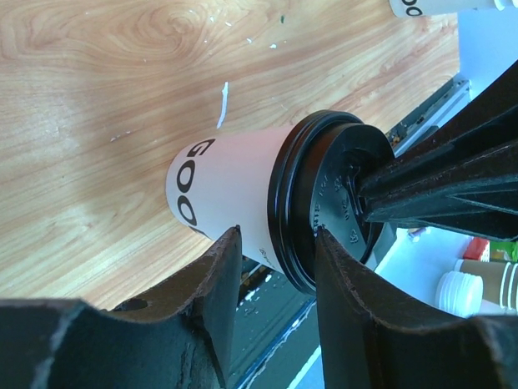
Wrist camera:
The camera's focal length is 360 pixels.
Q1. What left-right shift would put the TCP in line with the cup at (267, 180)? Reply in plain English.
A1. 0.004 m left or so.

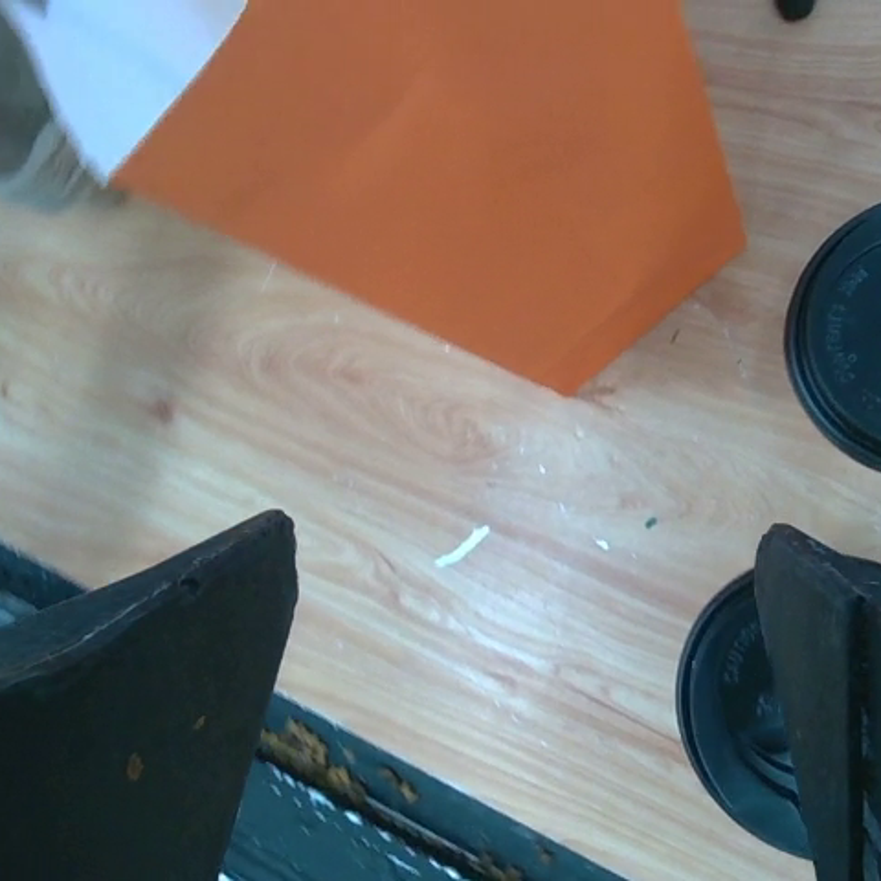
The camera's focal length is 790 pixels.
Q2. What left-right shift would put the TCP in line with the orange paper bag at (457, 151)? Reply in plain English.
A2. 0.018 m left or so.

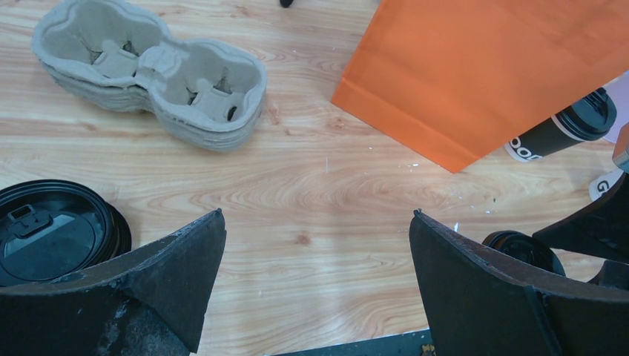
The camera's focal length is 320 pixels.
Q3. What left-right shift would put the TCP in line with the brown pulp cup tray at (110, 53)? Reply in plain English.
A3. 0.232 m left or so.

